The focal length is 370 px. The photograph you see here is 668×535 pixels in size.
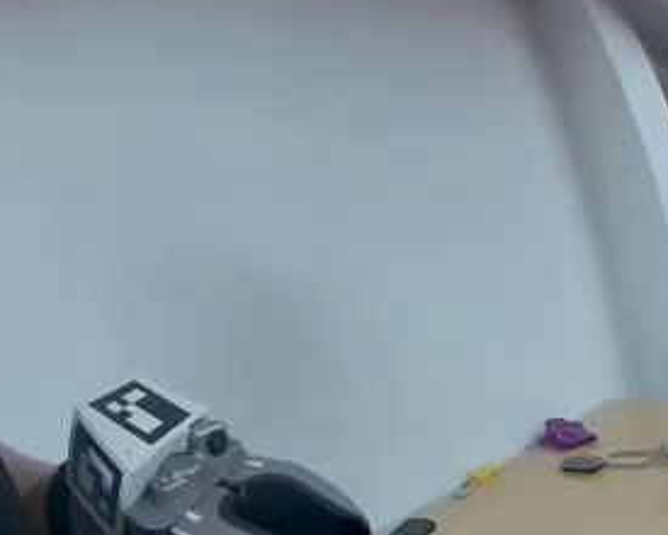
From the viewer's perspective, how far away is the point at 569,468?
60.2 centimetres

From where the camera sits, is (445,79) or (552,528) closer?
(552,528)

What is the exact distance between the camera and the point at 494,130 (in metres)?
1.143

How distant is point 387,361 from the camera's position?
2.674ft

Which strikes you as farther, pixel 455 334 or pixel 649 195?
pixel 649 195

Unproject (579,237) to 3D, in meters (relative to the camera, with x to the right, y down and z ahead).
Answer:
(0.852, -0.154, 1.142)

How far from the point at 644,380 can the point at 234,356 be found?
1428 millimetres

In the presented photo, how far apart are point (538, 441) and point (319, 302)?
2.362 ft

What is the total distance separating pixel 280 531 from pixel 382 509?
2.009 feet

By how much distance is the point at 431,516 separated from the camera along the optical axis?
654 millimetres

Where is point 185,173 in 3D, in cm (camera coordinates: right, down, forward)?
(-31.5, -20.1, 83.0)

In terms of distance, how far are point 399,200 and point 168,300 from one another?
571mm

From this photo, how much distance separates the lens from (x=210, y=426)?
0.796 feet

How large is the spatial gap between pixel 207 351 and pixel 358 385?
1.032 feet

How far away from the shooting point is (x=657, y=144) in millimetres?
1124

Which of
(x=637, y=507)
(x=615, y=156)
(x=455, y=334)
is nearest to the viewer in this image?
(x=637, y=507)

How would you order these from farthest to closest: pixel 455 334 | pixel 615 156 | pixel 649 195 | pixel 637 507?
pixel 615 156 → pixel 649 195 → pixel 455 334 → pixel 637 507

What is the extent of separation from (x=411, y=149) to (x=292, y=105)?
0.323 meters

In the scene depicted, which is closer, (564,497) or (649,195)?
(564,497)

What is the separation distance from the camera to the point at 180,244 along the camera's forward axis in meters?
0.783

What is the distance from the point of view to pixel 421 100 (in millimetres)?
1079

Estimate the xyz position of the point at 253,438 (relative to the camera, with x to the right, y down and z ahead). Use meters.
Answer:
(-0.173, 0.323, 0.697)

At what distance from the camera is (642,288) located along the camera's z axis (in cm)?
107.1
